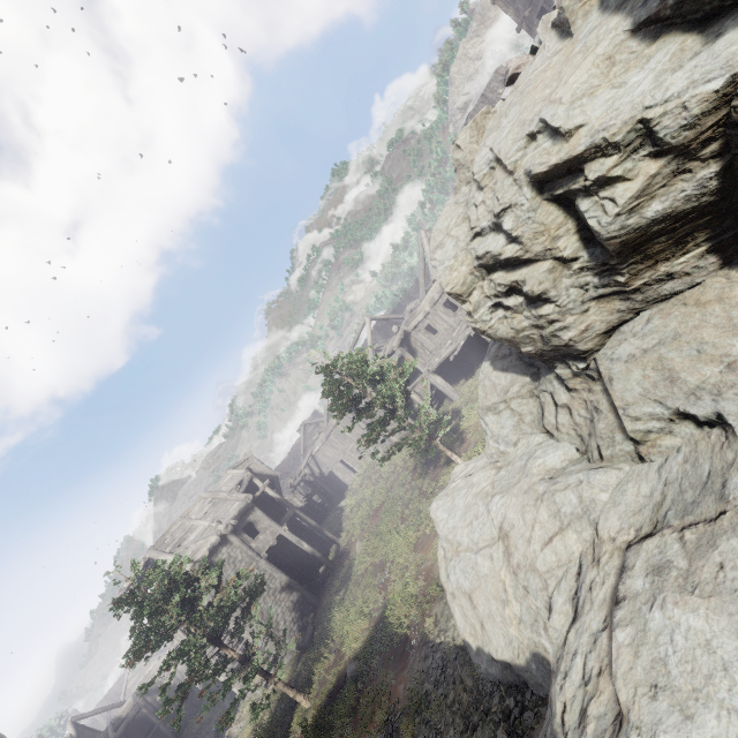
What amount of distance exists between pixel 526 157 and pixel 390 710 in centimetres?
1292

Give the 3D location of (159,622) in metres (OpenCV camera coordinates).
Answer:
(-7.64, 9.24, 13.48)

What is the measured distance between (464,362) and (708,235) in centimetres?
2047

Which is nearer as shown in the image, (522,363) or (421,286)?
(522,363)

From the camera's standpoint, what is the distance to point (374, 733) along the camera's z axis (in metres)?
9.59

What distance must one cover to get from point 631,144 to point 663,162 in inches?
15.6

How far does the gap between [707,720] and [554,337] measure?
16.2ft

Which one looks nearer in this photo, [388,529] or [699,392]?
[699,392]

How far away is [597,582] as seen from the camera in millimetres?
5152

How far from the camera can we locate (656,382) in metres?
5.23

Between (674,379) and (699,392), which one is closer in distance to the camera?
(699,392)

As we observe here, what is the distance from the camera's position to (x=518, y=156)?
559cm

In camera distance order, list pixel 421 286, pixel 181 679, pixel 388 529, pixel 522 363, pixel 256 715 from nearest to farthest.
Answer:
pixel 522 363 < pixel 256 715 < pixel 388 529 < pixel 421 286 < pixel 181 679

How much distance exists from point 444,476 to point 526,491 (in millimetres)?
9835

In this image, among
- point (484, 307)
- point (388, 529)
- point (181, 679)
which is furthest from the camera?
point (181, 679)

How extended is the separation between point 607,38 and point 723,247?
2.93 metres

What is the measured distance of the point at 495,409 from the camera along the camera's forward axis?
9.98 m

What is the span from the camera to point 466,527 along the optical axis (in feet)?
29.7

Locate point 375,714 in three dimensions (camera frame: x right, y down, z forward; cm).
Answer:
(18, 955, 1020)

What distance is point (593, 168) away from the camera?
462 cm

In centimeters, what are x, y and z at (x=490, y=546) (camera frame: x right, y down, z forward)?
(263, 383, 799)

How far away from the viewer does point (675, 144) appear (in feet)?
12.8

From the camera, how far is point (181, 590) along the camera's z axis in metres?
14.4
